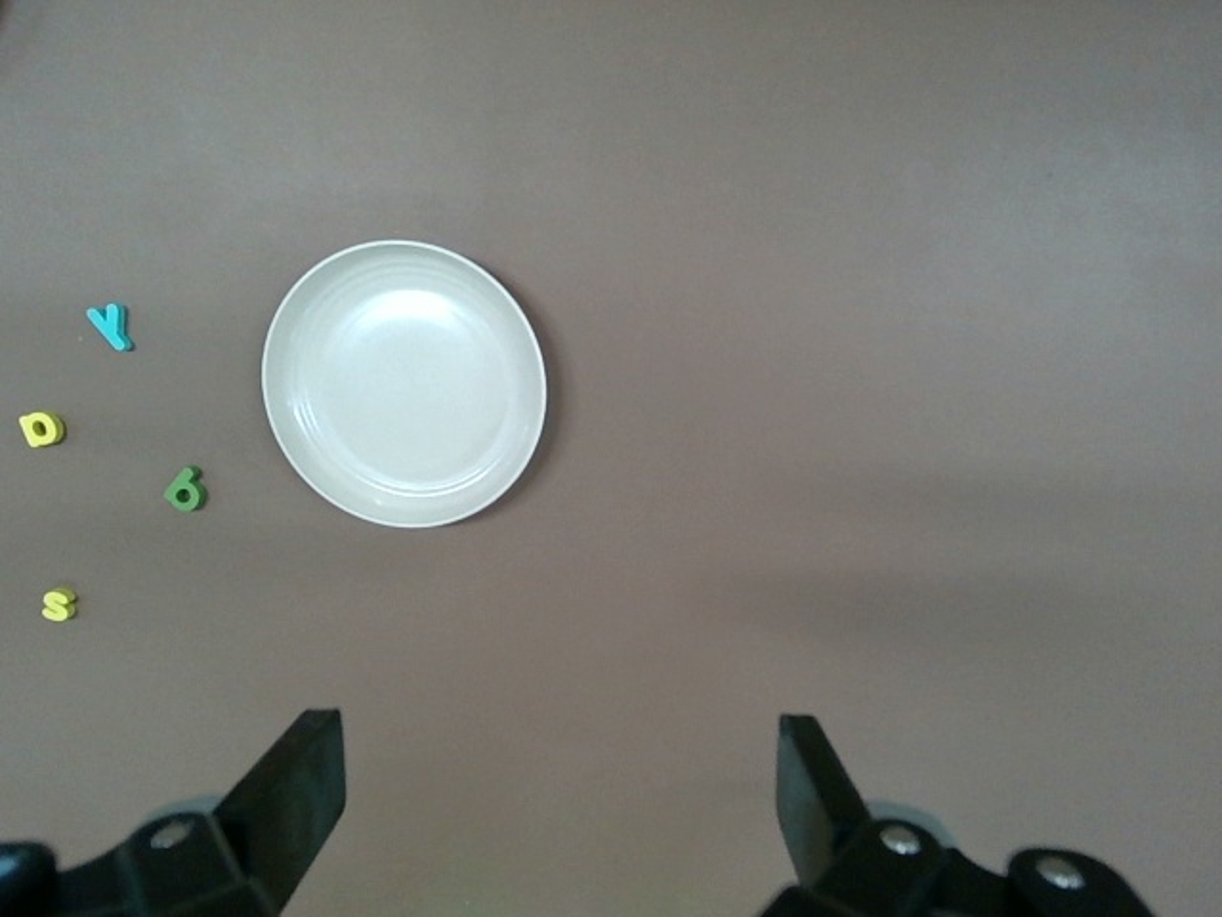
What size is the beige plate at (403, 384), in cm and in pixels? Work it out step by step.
Actual size ≈ 20.0 cm
Edges: (403, 241), (403, 528)
Size in the image = 528 − 241 = 287 px
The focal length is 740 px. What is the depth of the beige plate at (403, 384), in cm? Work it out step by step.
Distance from the camera = focal length × actual size ÷ size in the image = 740 × 20.0 ÷ 287 = 51.6 cm
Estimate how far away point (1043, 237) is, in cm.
49.3
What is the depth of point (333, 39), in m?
0.484
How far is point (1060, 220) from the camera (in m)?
0.491
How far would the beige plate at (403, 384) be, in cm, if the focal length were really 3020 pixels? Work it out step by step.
Distance from the camera = focal length × actual size ÷ size in the image = 3020 × 20.0 ÷ 287 = 210.5 cm
